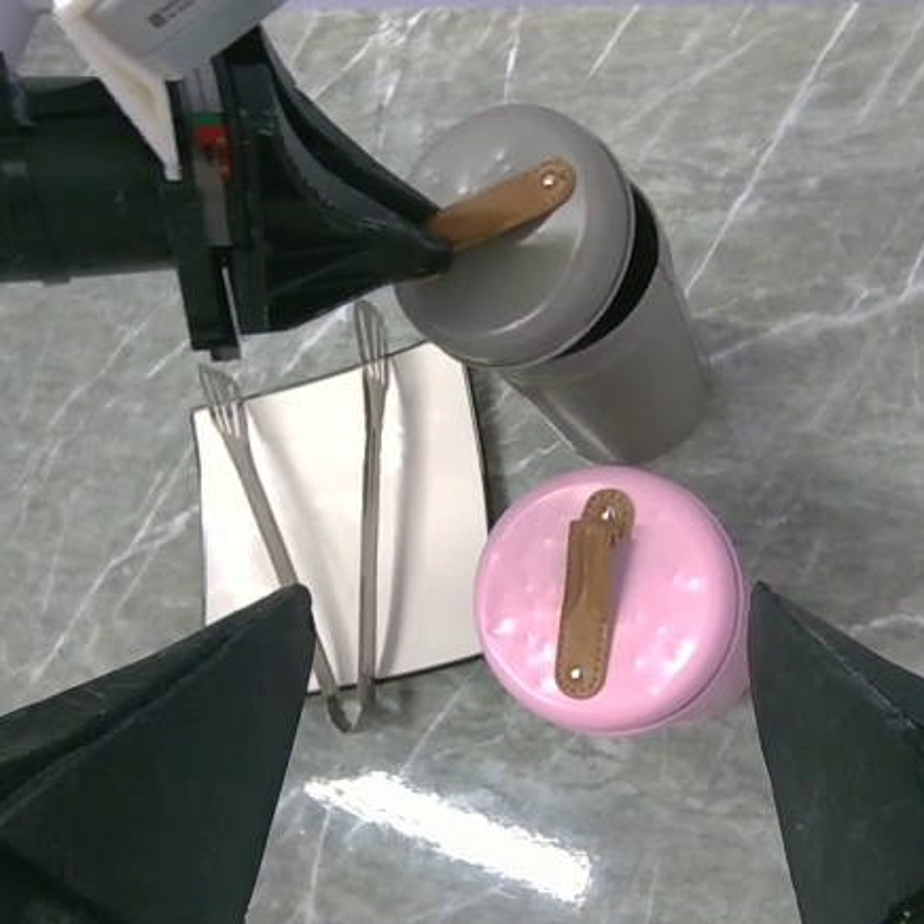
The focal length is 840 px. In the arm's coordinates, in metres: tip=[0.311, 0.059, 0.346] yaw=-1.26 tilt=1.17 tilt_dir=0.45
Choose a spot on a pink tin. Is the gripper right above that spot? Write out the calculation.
Pink tin: at (681, 602)
Spot straight below the gripper: (697, 676)
Gap right in the picture ~ -0.004 m
Gap up in the picture ~ 0.027 m
Picture right, in the arm's axes = (cos(yaw), sin(yaw)) = (cos(-1.26), sin(-1.26)) = (0.306, -0.952)
Picture up, in the arm's axes = (-sin(yaw), cos(yaw)) = (0.952, 0.306)
Move = gap right * picture right + gap up * picture up = -0.004 * (0.306, -0.952) + 0.027 * (0.952, 0.306) = (0.024, 0.012) m
Goal = tip + move = (0.311, 0.059) + (0.024, 0.012) = (0.335, 0.071) m
Length of the move = sqrt(0.024**2 + 0.012**2) = 0.027 m
Lined up (within 0.02 m)? 0.027 >= 0.02, so no
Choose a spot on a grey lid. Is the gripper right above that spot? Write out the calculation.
Grey lid: at (522, 295)
Spot straight below the gripper: (697, 676)
Gap right in the picture ~ -0.058 m
Gap up in the picture ~ 0.148 m
Picture right, in the arm's axes = (cos(yaw), sin(yaw)) = (cos(-1.26), sin(-1.26)) = (0.306, -0.952)
Picture up, in the arm's axes = (-sin(yaw), cos(yaw)) = (0.952, 0.306)
Move = gap right * picture right + gap up * picture up = -0.058 * (0.306, -0.952) + 0.148 * (0.952, 0.306) = (0.123, 0.101) m
Goal = tip + move = (0.311, 0.059) + (0.123, 0.101) = (0.434, 0.160) m
Length of the move = sqrt(0.123**2 + 0.101**2) = 0.159 m
Lined up (within 0.02 m)? 0.159 >= 0.02, so no
